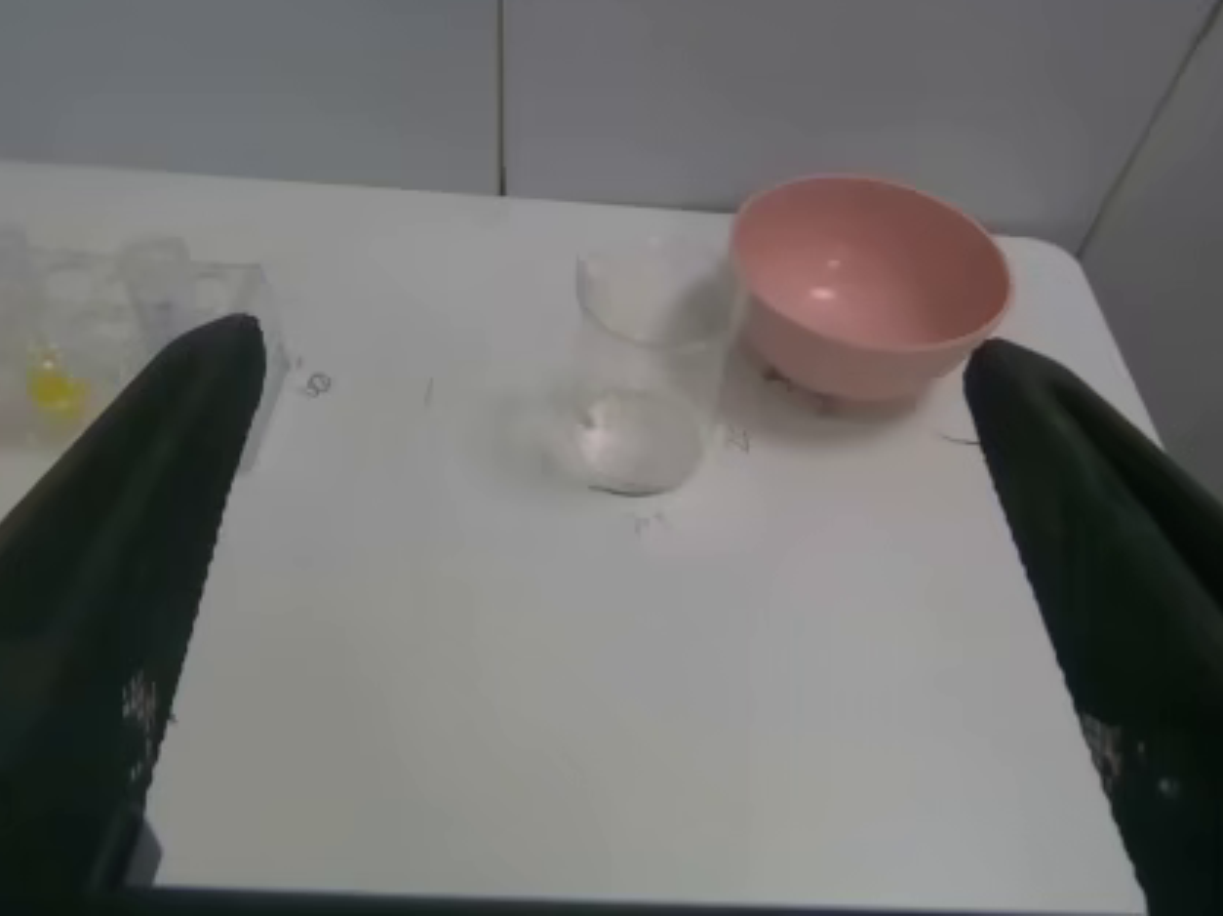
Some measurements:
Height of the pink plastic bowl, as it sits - 0.073 m
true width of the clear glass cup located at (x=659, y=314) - 0.069 m
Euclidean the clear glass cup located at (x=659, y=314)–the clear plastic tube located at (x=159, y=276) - 0.253 m
